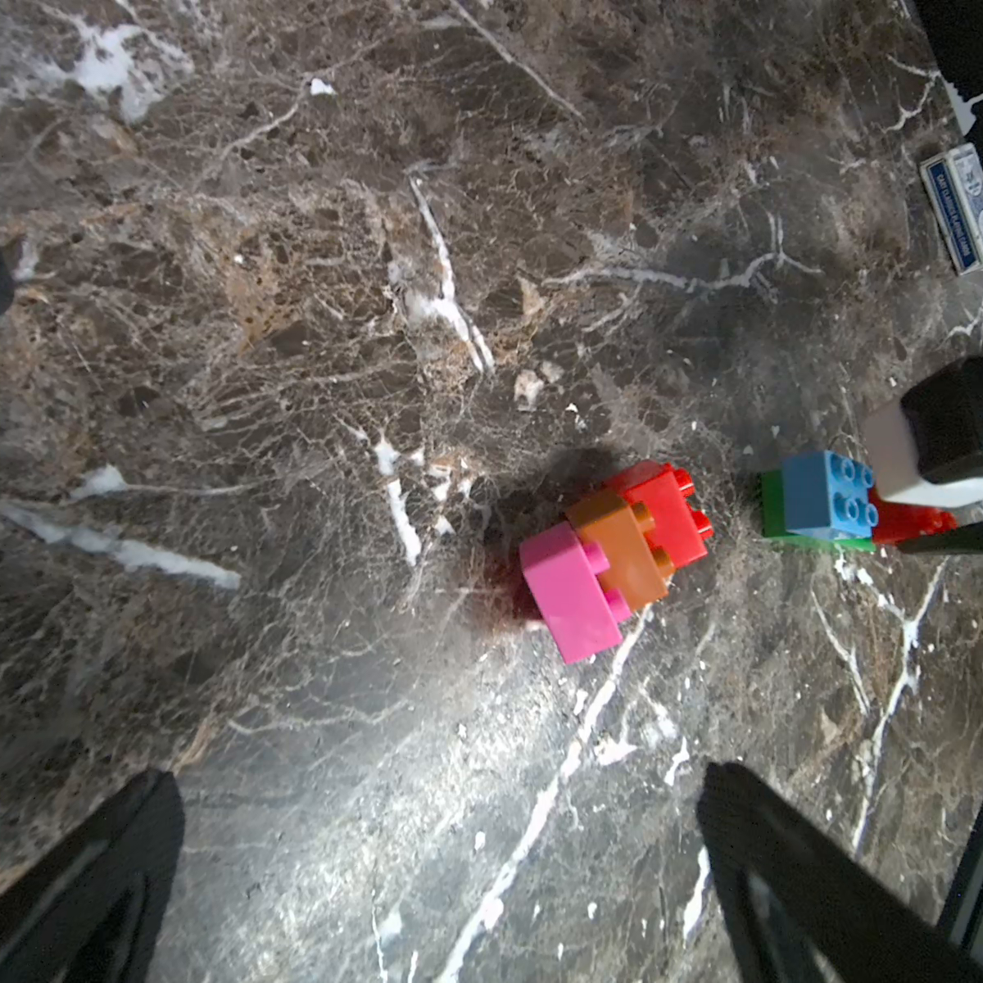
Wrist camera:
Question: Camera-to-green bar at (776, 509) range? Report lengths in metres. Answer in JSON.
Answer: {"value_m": 0.260}

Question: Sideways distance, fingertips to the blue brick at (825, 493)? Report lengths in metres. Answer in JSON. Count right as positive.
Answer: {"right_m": 0.168}

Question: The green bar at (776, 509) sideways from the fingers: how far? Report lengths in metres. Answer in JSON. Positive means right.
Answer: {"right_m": 0.162}

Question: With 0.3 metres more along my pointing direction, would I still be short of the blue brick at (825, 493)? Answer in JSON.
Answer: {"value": false}

